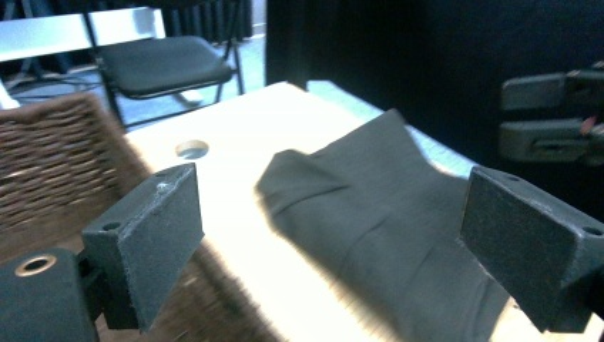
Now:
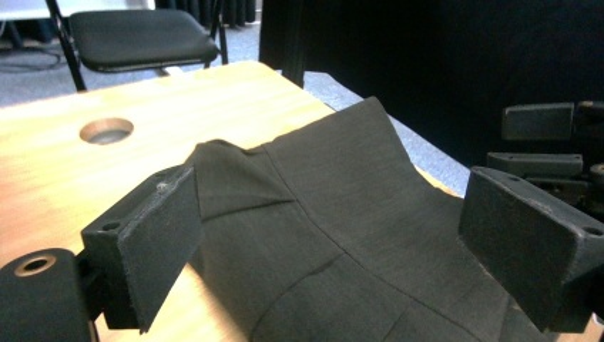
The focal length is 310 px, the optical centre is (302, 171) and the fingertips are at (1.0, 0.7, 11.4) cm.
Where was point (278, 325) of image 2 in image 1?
[357, 260]
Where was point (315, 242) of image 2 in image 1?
[369, 211]
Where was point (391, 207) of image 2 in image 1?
[415, 186]
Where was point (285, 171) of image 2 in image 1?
[340, 167]
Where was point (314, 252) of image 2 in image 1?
[370, 217]
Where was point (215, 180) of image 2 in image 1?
[294, 176]
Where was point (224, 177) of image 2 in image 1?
[300, 174]
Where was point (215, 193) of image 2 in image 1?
[296, 184]
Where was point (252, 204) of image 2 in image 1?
[324, 190]
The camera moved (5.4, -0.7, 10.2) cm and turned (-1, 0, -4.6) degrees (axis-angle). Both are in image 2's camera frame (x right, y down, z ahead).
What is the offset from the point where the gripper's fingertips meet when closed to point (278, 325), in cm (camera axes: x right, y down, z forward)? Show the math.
Match in image 1: (357, 260)
Lens distortion: small
With the camera's turn undone = (357, 260) rotated by (1, 0, 4.6) degrees = (350, 258)
Parallax in x = 350 - 278 = 72 px
Pixels from centre = 350 - 302 = 48 px
Depth = (focal length · move right - pixels from centre · move ahead) / parallax = (310 · 5.4 - 48 · 10.2) / 72 = (1674 - 489.6) / 72 = 1184.4 / 72 = 16.5 cm
Right of the camera = (x - centre x) · depth / focal length = (278 - 302) · 16.5 / 310 = -1.3 cm
Down from the camera = (y - centre y) · depth / focal length = (325 - 171) · 16.5 / 310 = 8.2 cm
From the fingertips = (right, down, depth) - fingertips = (-1.3, 8.2, 16.5) - (1.0, 0.7, 11.4) = (-2.3, 7.5, 5.1) cm
Between the fingers? no
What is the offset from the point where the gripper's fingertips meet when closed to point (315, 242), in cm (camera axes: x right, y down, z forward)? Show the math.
Match in image 1: (369, 211)
Lens distortion: small
With the camera's turn undone = (369, 211) rotated by (1, 0, 4.6) degrees = (366, 211)
Parallax in x = 366 - 315 = 51 px
Pixels from centre = 366 - 302 = 64 px
Depth = (focal length · move right - pixels from centre · move ahead) / parallax = (310 · 5.4 - 64 · 10.2) / 51 = (1674 - 652.8) / 51 = 1021.2 / 51 = 20.0 cm
Right of the camera = (x - centre x) · depth / focal length = (315 - 302) · 20.0 / 310 = 0.8 cm
Down from the camera = (y - centre y) · depth / focal length = (242 - 171) · 20.0 / 310 = 4.6 cm
From the fingertips = (right, down, depth) - fingertips = (0.8, 4.6, 20.0) - (1.0, 0.7, 11.4) = (-0.2, 3.9, 8.6) cm
Between the fingers? no
